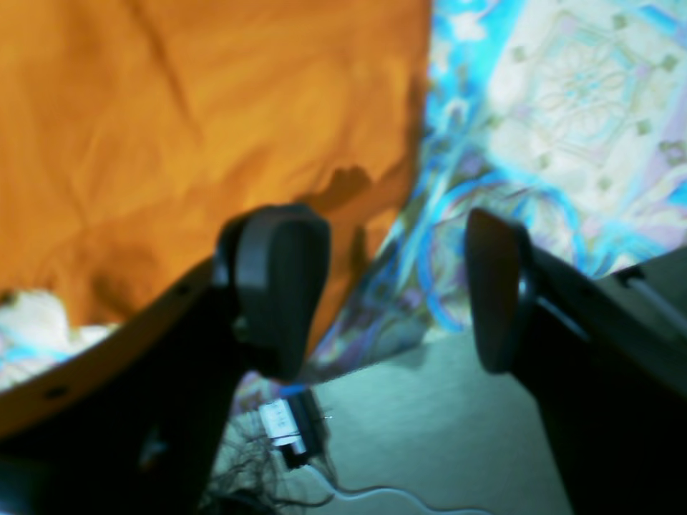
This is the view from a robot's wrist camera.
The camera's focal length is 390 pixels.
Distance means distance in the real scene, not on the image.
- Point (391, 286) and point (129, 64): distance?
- About 16.2 cm, straight-line.
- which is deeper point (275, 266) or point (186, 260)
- That would be point (186, 260).
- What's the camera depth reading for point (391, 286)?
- The camera is 19.9 cm from point (391, 286).
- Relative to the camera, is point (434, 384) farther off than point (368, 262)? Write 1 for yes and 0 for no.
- 1
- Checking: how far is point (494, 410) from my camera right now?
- The camera is 95.0 cm from point (494, 410).
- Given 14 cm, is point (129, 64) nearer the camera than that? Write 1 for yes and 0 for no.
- 0
